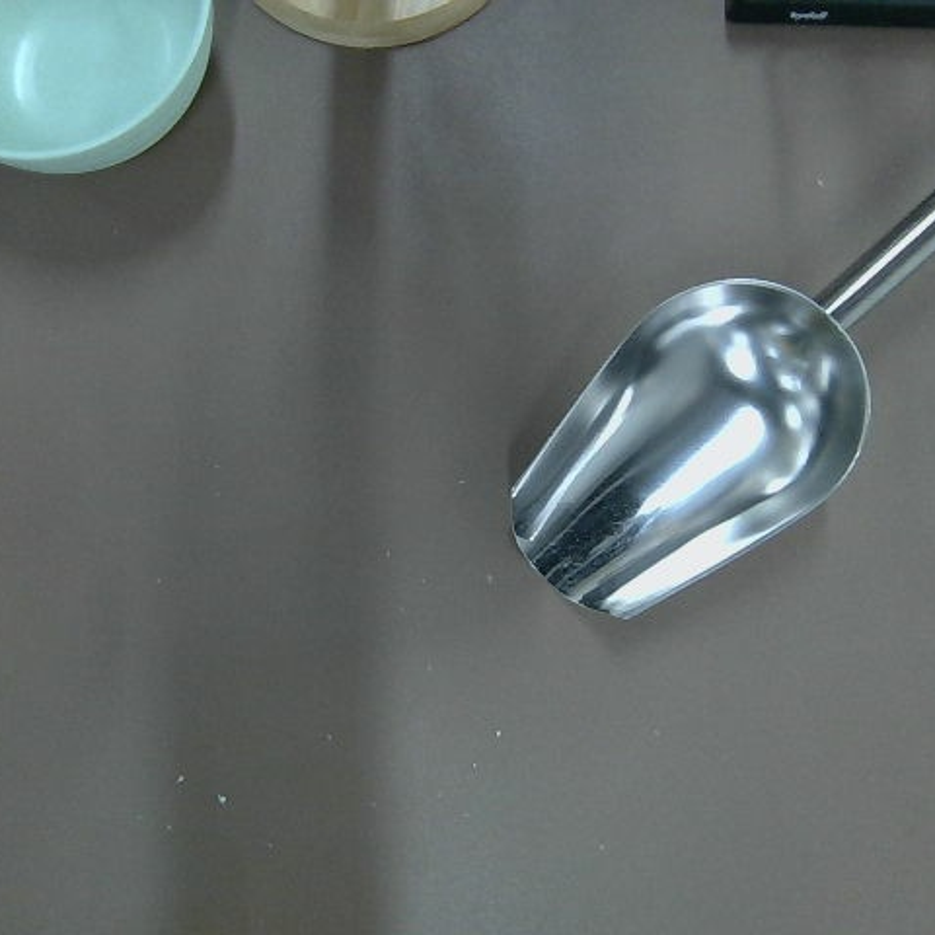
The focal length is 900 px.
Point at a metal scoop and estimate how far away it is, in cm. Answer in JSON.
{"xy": [719, 427], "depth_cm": 35.8}
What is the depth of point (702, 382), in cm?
36.0
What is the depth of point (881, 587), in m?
0.374
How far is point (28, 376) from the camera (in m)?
0.395
